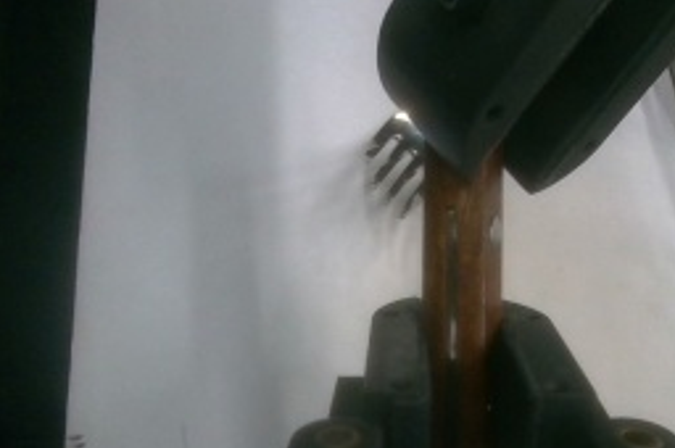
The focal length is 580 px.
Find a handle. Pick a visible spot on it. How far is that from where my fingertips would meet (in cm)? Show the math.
Where the fingertips would meet: at (451, 343), depth ≈ 11.2 cm
Handle: at (460, 256), depth ≈ 8.5 cm
Forward = object depth − fingertip depth = 8.5 − 11.2 = -2.7 cm
Right of the fingertips ≈ -0.1 cm
Down from the fingertips ≈ -1.4 cm
Total distance = √(forward² + right² + down²) = √((-2.7)² + (-0.1)² + (-1.4)²) = 3.0 cm
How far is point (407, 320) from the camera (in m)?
0.09
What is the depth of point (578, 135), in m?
0.09
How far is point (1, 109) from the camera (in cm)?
12.7
